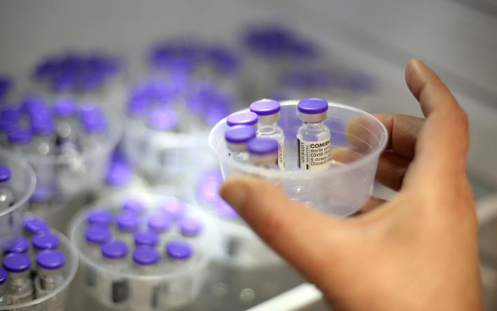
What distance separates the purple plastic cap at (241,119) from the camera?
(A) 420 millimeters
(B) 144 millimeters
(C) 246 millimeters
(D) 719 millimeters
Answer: (A) 420 millimeters
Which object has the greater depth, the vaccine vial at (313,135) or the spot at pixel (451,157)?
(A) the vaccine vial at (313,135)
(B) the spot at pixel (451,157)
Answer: (A) the vaccine vial at (313,135)
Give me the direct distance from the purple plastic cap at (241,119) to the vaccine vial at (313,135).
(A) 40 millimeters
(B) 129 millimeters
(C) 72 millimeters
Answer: (A) 40 millimeters
